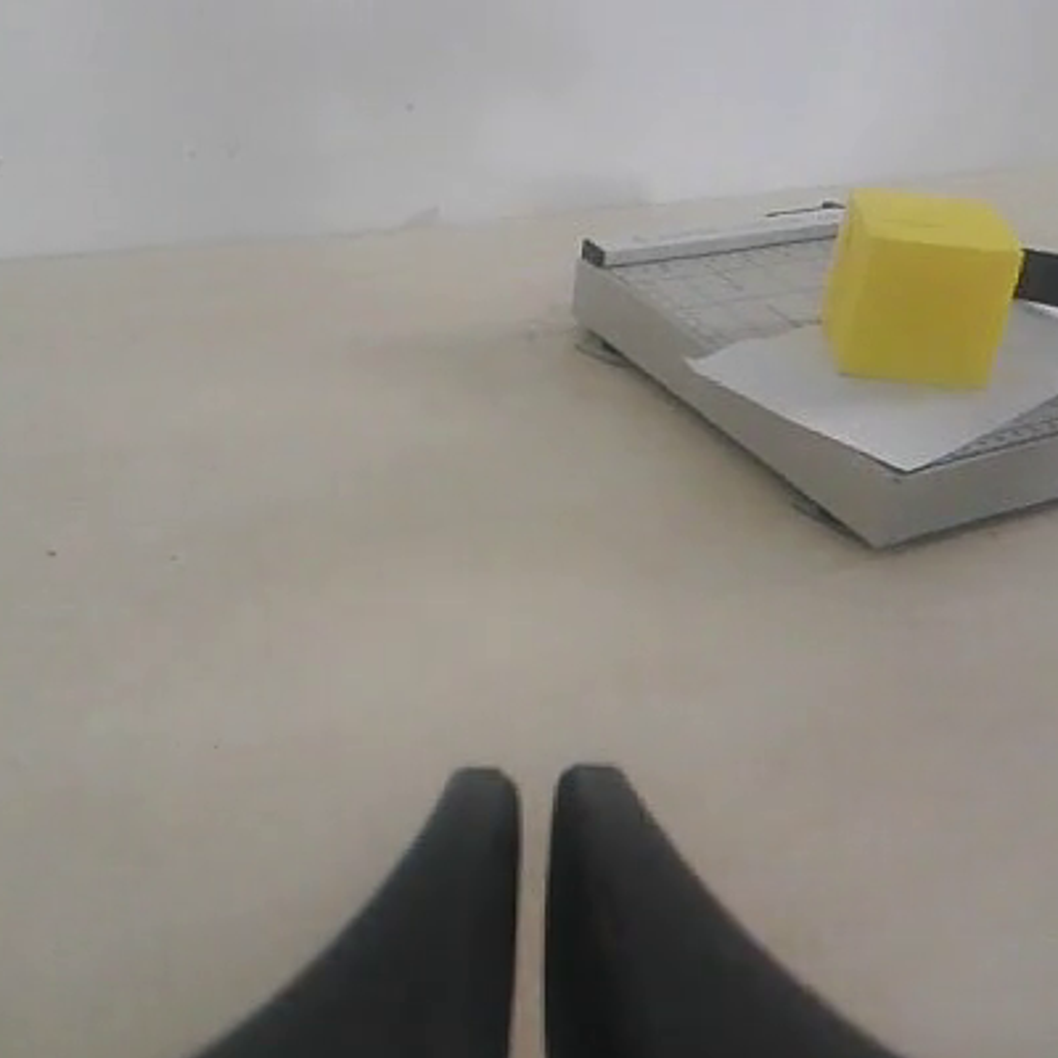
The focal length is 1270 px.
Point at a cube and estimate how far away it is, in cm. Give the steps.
Location: (927, 271)
Opposite edges: (911, 383), (934, 196)
Apparent span = sqrt((934 - 911)^2 + (383 - 196)^2) = 188 px
True span: about 8.0 cm
Distance from the camera = focal length * true span / apparent span = 1270 * 8.0 / 188 = 54.0 cm
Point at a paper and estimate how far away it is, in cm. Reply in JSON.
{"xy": [908, 424], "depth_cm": 50.2}
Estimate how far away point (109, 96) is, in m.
0.611
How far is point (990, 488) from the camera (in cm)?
50.1
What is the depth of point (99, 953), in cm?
31.2
